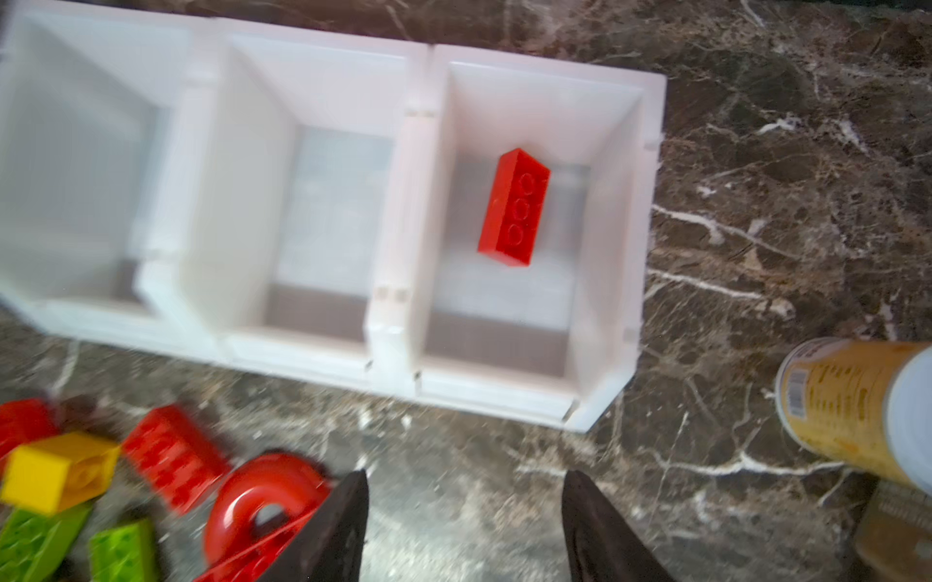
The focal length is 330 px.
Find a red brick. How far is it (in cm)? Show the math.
Pixel: (513, 206)
Edges: (489, 201), (541, 213)
Apparent size = sqrt((541 - 489)**2 + (213 - 201)**2) = 53 px
Real size ~ 3.5 cm
Distance from the camera = focal length * real size / apparent size = 330 * 3.5 / 53 = 21.8 cm
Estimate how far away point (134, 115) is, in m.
0.249
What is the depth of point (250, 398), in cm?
24.1
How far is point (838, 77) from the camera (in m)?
0.239
